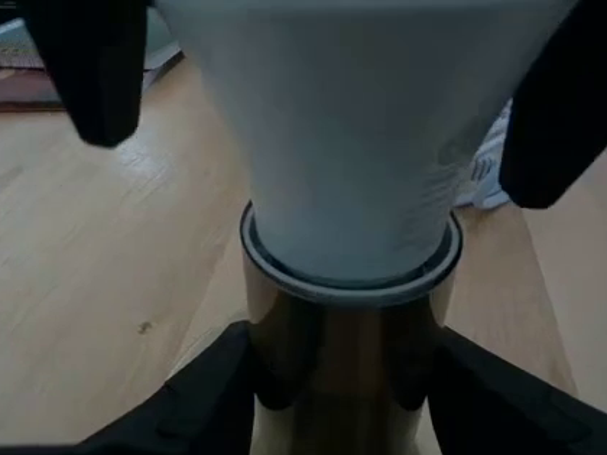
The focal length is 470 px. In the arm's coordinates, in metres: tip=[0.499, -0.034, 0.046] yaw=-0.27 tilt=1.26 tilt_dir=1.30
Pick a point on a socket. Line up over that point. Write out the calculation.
Socket: at (343, 347)
Where the gripper would land: (329, 450)
Offset right in the picture ≈ -0.003 m
Offset up in the picture ≈ -0.024 m, ignoring height (the point only appears above the landing spot because of the viewpoint)
Picture right, in the arm's axes = (cos(yaw), sin(yaw)) = (cos(-0.27), sin(-0.27)) = (0.964, -0.267)
Picture up, in the arm's axes = (-sin(yaw), cos(yaw)) = (0.267, 0.964)
Move = offset right × picture right + offset up × picture up = -0.003 × (0.964, -0.267) + (-0.024) × (0.267, 0.964) = (-0.009, -0.022) m
New position = tip + move = (0.499, -0.034) + (-0.009, -0.022) = (0.490, -0.056) m
Length of the move = √((-0.009)² + (-0.022)²) = 0.024 m
Lined up to begin with (within 0.02 m)? 0.024 ≥ 0.02, so no
